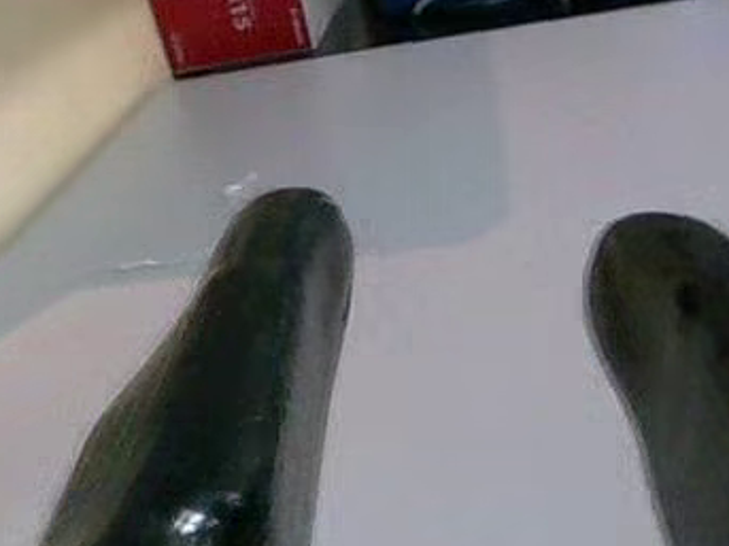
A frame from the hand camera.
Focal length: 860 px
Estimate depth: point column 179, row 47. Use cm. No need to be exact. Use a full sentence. The scene depth at point column 179, row 47 is 86 cm.
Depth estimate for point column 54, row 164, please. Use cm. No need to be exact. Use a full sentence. Point column 54, row 164 appears at a camera distance of 66 cm.
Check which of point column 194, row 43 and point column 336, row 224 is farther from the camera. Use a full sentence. Out of point column 194, row 43 and point column 336, row 224, the one further from the camera is point column 194, row 43.
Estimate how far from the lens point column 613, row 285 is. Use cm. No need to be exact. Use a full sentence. The image puts point column 613, row 285 at a depth of 9 cm.
